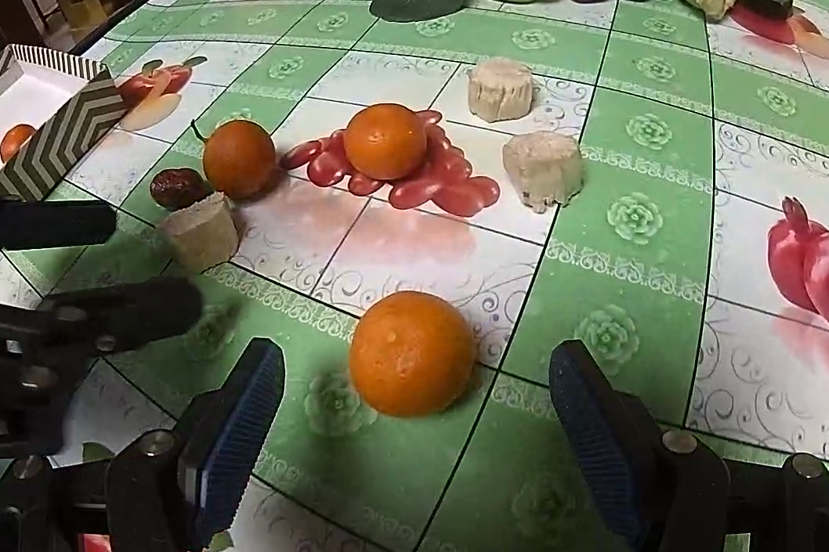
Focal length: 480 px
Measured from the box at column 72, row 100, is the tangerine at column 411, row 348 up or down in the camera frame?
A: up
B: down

B

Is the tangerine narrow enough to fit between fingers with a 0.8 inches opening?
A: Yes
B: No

B

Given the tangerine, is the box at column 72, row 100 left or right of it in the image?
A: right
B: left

B

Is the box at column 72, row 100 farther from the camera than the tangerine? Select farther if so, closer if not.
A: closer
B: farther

B

